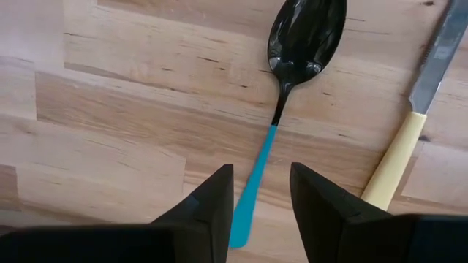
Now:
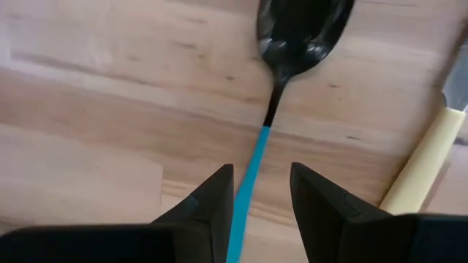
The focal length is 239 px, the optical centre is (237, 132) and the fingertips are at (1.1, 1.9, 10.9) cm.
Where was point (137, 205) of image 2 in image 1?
[161, 193]
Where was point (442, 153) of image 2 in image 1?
[410, 149]
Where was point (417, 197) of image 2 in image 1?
[393, 184]
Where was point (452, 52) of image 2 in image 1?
[416, 69]
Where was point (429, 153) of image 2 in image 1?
[401, 147]
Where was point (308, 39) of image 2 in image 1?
[308, 58]
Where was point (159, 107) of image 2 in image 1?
[184, 108]
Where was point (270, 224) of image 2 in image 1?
[276, 208]
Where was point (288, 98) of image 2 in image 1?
[291, 103]
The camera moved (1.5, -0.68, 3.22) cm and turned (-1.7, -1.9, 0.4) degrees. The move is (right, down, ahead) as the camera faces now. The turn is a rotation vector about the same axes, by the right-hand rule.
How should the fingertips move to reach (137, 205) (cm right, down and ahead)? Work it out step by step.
Same point in image 1: (161, 193)
Lens distortion: small
With the camera's turn undone = (161, 193) rotated by (1.7, 1.9, -0.4) degrees = (171, 185)
Parallax in x = 171 - 137 = 34 px
Pixels from centre = 171 - 237 = -66 px
Depth = (focal length * move right - pixels from centre * move ahead) / parallax = (239 * 1.5 - (-66) * 3.22) / 34 = (358.5 - (-212.52)) / 34 = 571.02 / 34 = 16.8 cm
Right of the camera ≈ -7.2 cm
Down from the camera ≈ 5.2 cm
Offset = (right, down, depth) - fingertips = (-7.2, 5.2, 16.8) - (1.1, 1.9, 10.9) = (-8.3, 3.3, 5.9) cm
Would the fingertips close on that exact spot? no
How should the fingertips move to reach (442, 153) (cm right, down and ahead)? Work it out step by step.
Same point in image 1: (410, 149)
Lens distortion: small
With the camera's turn undone = (410, 149) rotated by (1.7, 1.9, -0.4) degrees = (422, 141)
Parallax in x = 422 - 442 = -20 px
Pixels from centre = 422 - 237 = 185 px
Depth = (focal length * move right - pixels from centre * move ahead) / parallax = (239 * 1.5 - 185 * 3.22) / (-20) = (358.5 - 595.7) / (-20) = -237.2 / (-20) = 11.9 cm
Right of the camera = (x - centre x) * depth / focal length = (442 - 237) * 11.9 / 239 = 10.2 cm
Down from the camera = (y - centre y) * depth / focal length = (153 - 132) * 11.9 / 239 = 1.0 cm
Offset = (right, down, depth) - fingertips = (10.2, 1.0, 11.9) - (1.1, 1.9, 10.9) = (9.1, -0.9, 1.0) cm
Would the fingertips close on that exact spot? no
